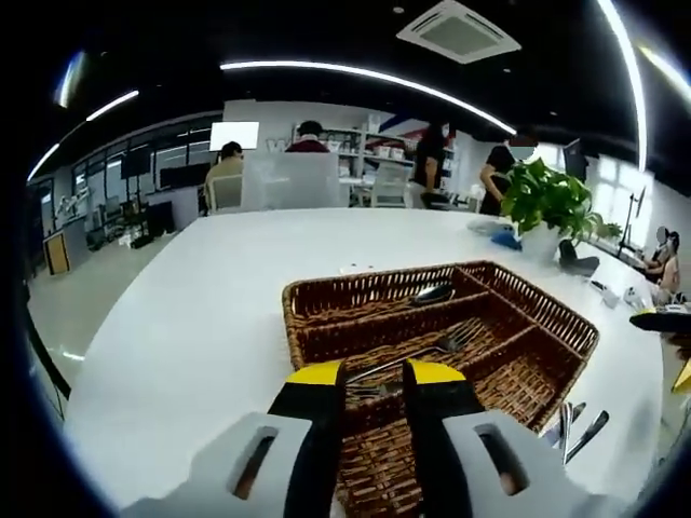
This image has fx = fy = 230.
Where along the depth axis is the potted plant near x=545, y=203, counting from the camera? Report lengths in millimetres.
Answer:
477
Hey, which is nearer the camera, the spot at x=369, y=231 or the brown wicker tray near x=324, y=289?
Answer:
brown wicker tray near x=324, y=289
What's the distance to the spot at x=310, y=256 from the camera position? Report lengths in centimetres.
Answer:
45.0
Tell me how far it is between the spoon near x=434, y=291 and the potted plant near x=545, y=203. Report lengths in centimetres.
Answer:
49.4
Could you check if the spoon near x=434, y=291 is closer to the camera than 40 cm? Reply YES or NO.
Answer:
YES.
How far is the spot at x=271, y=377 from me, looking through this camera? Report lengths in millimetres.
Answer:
182
